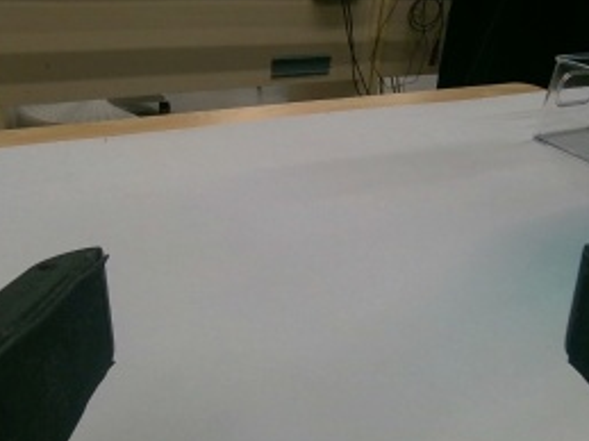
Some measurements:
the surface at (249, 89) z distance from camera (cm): 156.7
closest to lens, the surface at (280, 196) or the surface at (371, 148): surface at (280, 196)
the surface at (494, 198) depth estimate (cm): 35.0
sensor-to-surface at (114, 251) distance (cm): 26.5
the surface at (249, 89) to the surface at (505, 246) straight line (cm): 136.7
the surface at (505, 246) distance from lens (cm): 29.7
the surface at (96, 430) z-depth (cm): 17.0
